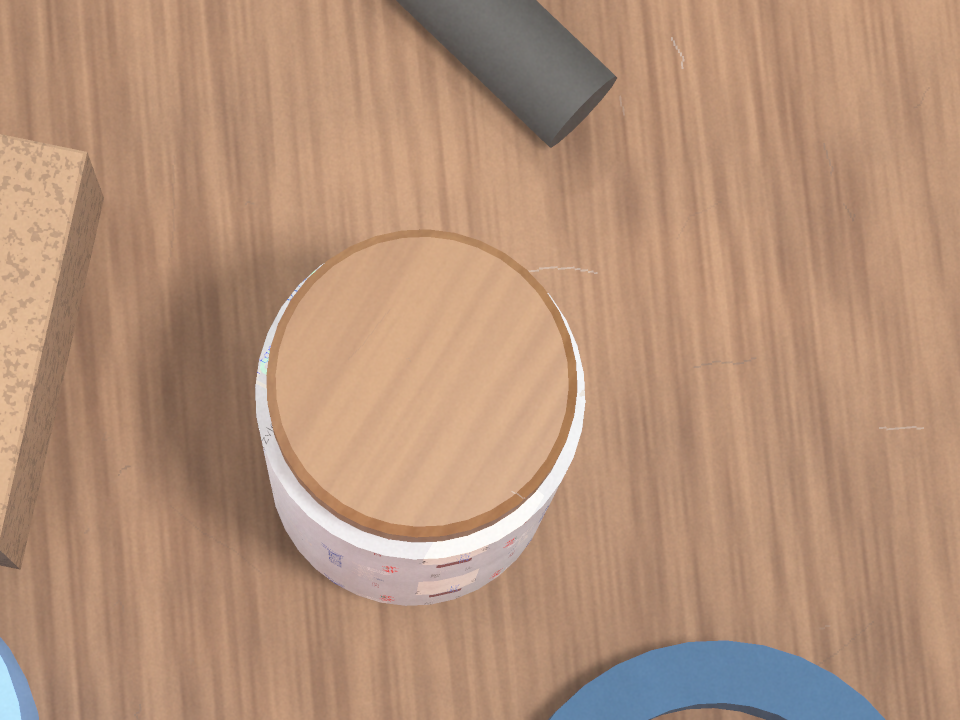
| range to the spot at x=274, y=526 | 83 cm |
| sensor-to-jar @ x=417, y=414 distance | 69 cm |
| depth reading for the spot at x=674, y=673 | 80 cm |
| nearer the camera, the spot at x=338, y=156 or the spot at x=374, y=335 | the spot at x=374, y=335 |
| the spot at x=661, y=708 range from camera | 80 cm |
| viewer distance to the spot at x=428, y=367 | 69 cm |
